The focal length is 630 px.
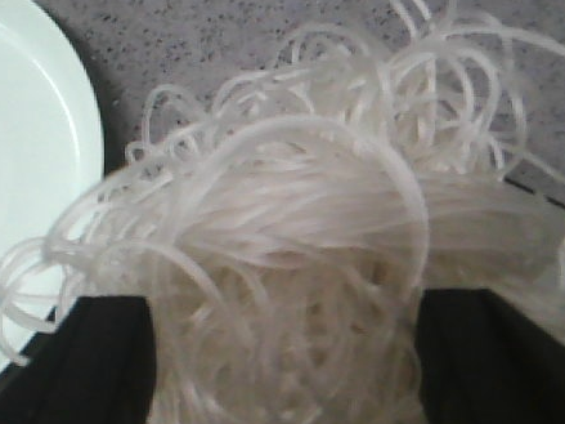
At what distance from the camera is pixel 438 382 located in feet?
0.332

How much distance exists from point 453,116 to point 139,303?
0.093 metres

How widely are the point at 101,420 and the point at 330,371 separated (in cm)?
5.4

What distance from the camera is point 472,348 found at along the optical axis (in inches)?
3.74

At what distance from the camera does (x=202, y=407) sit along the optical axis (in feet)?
0.416

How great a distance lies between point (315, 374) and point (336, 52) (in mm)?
162

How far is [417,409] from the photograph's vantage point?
12.1 centimetres

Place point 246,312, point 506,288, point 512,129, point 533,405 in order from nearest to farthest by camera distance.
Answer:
point 533,405
point 246,312
point 506,288
point 512,129

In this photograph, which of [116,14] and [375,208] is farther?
[116,14]

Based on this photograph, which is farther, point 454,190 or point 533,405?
point 454,190

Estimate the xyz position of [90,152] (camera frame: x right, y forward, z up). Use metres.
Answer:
(-0.065, 0.212, 0.020)

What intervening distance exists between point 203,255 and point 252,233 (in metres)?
0.011

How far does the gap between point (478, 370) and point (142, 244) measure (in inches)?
2.82

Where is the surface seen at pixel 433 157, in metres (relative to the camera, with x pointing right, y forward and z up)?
(0.036, 0.151, 0.013)

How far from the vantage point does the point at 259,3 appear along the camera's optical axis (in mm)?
258

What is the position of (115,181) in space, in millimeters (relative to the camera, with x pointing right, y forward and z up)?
(-56, 213, 10)

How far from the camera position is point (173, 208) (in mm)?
137

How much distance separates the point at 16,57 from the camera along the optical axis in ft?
0.763

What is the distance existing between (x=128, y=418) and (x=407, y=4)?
220 millimetres

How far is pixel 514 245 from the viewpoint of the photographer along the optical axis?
14.8cm

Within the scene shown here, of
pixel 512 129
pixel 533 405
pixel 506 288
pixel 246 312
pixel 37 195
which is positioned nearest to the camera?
pixel 533 405

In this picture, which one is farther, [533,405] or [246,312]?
[246,312]

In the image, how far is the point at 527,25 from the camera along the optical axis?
0.871ft
